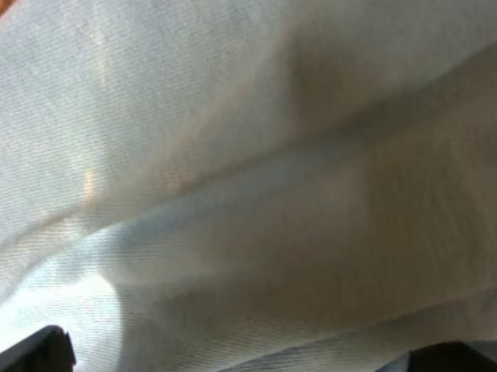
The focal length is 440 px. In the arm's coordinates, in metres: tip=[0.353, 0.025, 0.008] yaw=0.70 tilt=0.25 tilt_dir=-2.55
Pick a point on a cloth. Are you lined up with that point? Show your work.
Cloth: at (278, 165)
Going straight down, the gripper lands at: (250, 322)
Gap right in the image ≈ 0.004 m
Gap up in the image ≈ 0.039 m
Image right, in the arm's axes = (cos(yaw), sin(yaw)) = (cos(0.70), sin(0.70)) = (0.765, 0.644)
Image up, in the arm's axes = (-sin(yaw), cos(yaw)) = (-0.644, 0.765)
Move = gap right × image right + gap up × image up = 0.004 × (0.765, 0.644) + 0.039 × (-0.644, 0.765) = (-0.022, 0.032) m
Target = tip + move = (0.353, 0.025) + (-0.022, 0.032) = (0.331, 0.057) m
Length of the move = √((-0.022)² + 0.032²) = 0.039 m
Lined up (within 0.02 m)? 0.039 ≥ 0.02, so no
